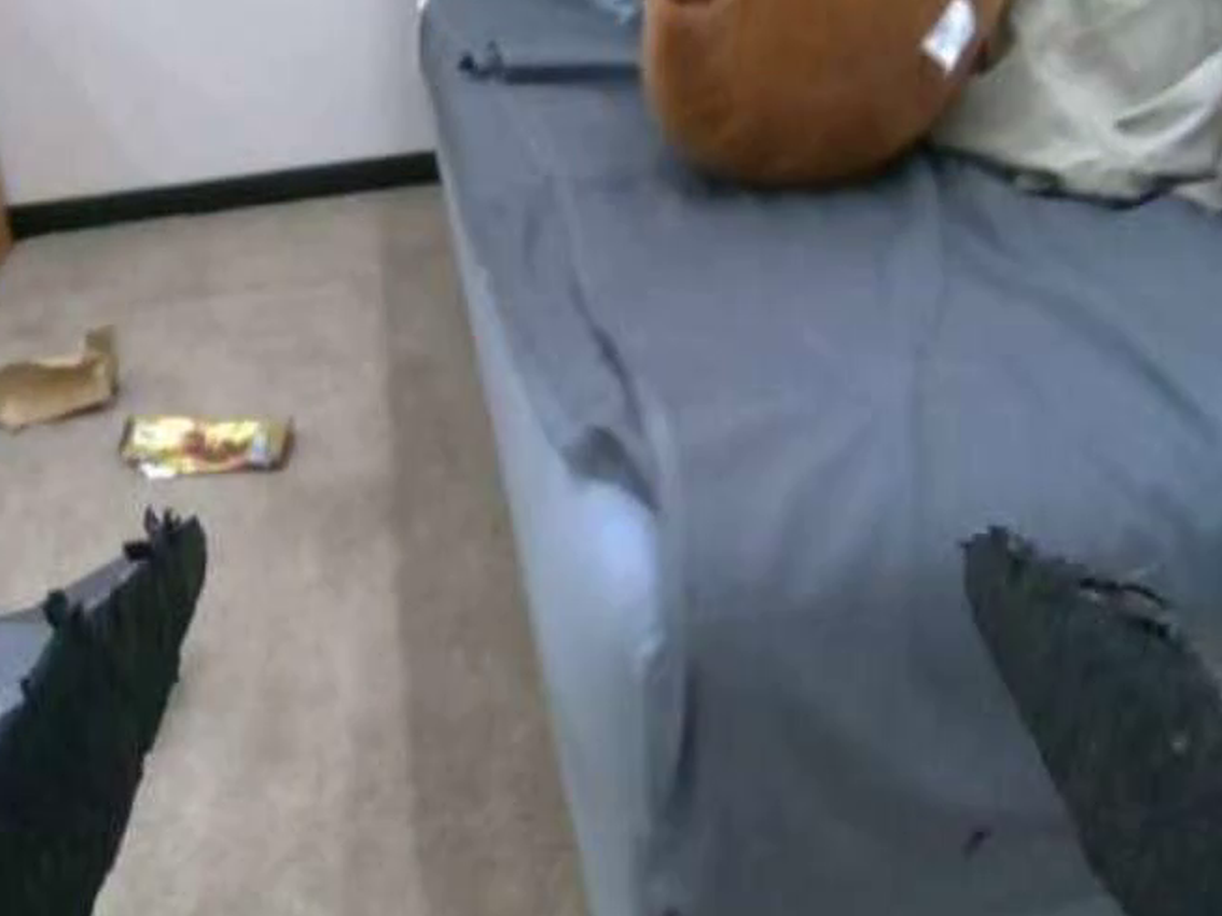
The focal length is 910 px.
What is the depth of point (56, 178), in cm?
167.3
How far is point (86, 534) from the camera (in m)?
0.996
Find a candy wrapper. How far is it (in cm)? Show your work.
Location: (168, 448)
Edges: (120, 447), (290, 447)
Apparent span = 290 - 120 = 170 px
Physical span ≈ 20.7 cm
Distance from the camera = focal length × physical span / apparent span = 910 × 20.7 / 170 = 110.8 cm
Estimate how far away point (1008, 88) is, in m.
0.660
